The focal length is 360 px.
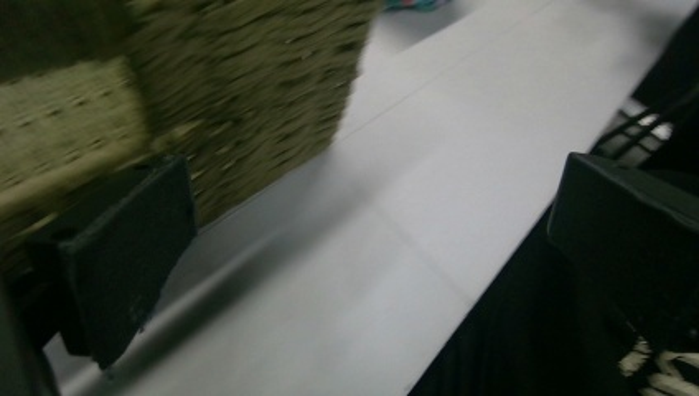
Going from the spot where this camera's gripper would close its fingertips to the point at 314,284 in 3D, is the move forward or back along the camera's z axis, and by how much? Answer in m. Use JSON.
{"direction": "forward", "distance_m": 0.048}

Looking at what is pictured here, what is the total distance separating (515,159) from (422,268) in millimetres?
106

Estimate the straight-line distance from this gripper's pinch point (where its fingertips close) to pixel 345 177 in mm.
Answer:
81

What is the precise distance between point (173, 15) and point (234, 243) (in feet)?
0.335

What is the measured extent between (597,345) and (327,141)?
16.9cm

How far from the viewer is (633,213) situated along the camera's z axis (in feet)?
0.224

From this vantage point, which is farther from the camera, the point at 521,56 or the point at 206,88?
the point at 521,56

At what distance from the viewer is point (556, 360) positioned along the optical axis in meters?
0.169

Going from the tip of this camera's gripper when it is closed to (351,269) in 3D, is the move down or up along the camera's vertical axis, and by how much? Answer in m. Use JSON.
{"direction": "down", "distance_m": 0.037}

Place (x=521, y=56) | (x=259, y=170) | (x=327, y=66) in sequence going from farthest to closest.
(x=521, y=56) → (x=259, y=170) → (x=327, y=66)

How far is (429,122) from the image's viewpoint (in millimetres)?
223

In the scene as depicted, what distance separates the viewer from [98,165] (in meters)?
0.086

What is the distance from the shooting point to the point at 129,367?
0.126 meters

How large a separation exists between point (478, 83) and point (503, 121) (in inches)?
1.40

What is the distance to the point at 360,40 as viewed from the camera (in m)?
0.136

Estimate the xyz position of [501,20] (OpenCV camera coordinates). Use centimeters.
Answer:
(13.2, -15.4, 30.8)

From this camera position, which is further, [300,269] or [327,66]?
[300,269]

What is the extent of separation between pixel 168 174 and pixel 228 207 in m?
0.087

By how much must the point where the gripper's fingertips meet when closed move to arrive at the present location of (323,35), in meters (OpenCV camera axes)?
(-0.013, -0.049, 0.010)

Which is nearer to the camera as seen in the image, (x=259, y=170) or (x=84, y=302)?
(x=84, y=302)

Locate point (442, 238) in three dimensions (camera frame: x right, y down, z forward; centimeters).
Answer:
(4.8, 2.1, 18.4)

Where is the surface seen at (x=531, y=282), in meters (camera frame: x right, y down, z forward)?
(0.095, 0.044, 0.187)

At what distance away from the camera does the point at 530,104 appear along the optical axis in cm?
25.8

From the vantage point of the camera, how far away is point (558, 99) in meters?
0.271

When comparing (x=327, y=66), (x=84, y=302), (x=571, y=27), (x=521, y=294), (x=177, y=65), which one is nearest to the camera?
(x=84, y=302)

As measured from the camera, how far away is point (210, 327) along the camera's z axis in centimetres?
13.8

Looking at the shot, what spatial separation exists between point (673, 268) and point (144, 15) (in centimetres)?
10.8
